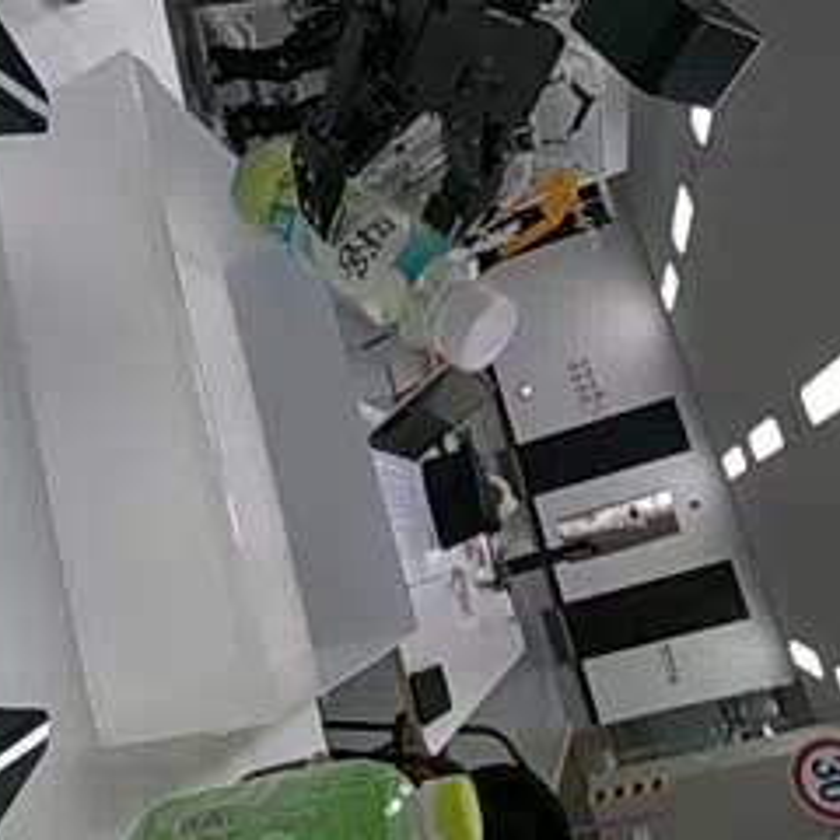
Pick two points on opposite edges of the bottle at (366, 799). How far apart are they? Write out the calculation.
Physical span: about 14.4 cm
Edges: (173, 799), (474, 799)
Span in the image = 474 - 173 = 301 px
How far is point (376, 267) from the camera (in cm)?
36.7
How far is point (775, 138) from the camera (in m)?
4.844
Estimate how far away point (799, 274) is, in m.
5.068
